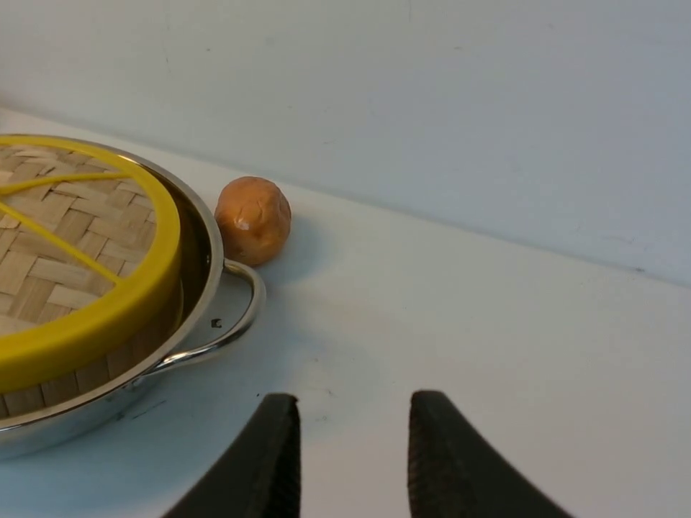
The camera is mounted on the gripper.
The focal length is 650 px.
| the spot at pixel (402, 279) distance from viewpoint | 22 inches |
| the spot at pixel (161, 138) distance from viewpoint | 25 inches |
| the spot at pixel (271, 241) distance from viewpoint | 20 inches |
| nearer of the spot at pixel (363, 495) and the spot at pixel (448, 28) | the spot at pixel (363, 495) |
